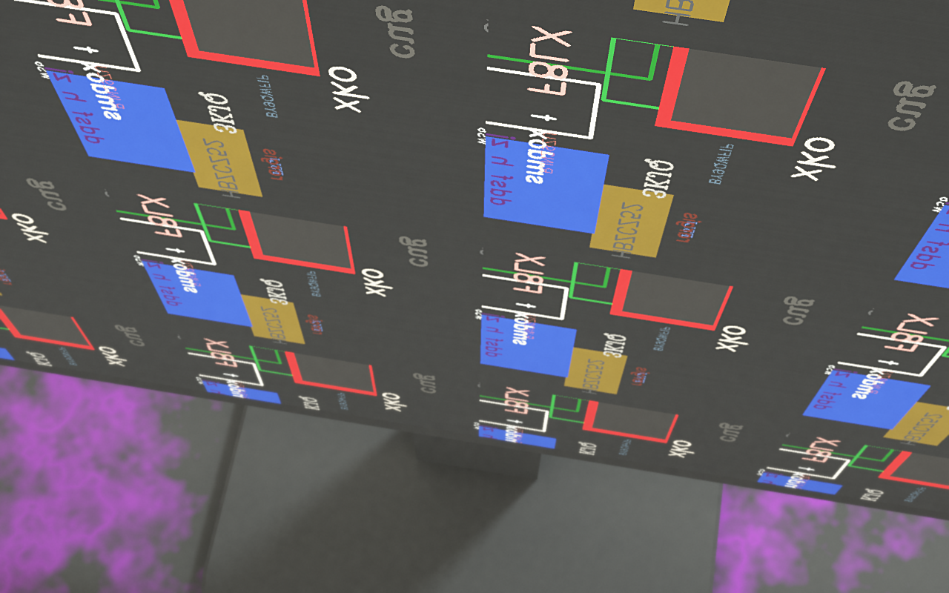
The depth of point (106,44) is 0.325 m.
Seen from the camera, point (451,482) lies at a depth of 0.620 m.
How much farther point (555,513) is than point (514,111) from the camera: 0.293 m.
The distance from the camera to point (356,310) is 0.448 m.
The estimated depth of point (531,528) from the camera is 0.612 m.
